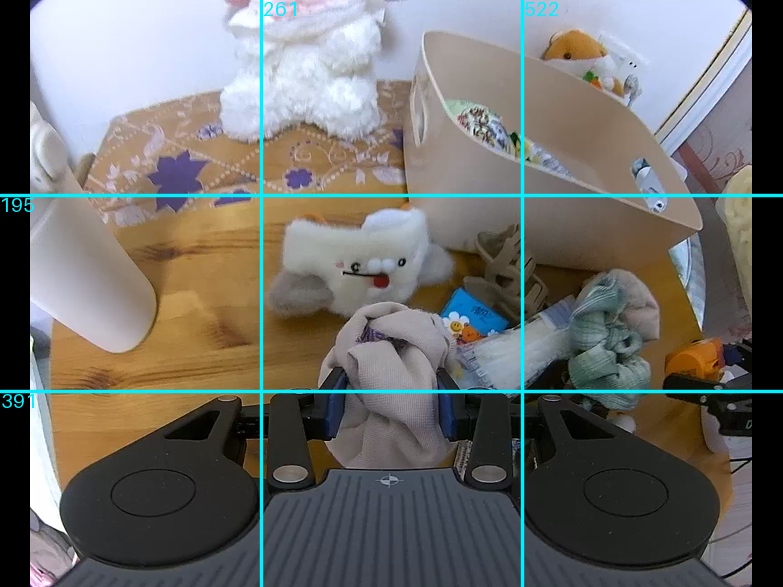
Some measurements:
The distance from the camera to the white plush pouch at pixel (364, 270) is two hundred seventeen millimetres.
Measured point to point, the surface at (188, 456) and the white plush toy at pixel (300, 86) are three hundred eight millimetres apart.
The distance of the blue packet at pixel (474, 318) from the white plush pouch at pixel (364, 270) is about eighty-five millimetres.
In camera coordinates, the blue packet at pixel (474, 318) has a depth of two hundred thirty-six millimetres.
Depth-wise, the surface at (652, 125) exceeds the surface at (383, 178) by two hundred fifty millimetres.
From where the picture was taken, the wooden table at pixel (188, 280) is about two hundred twenty-six millimetres away.
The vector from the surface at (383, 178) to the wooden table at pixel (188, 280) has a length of one hundred ninety-five millimetres.
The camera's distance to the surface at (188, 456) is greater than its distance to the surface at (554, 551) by twenty-two millimetres.
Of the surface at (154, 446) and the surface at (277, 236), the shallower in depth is the surface at (154, 446).
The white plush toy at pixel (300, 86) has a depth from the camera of two hundred fifty-seven millimetres.
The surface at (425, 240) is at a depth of two hundred forty-one millimetres.
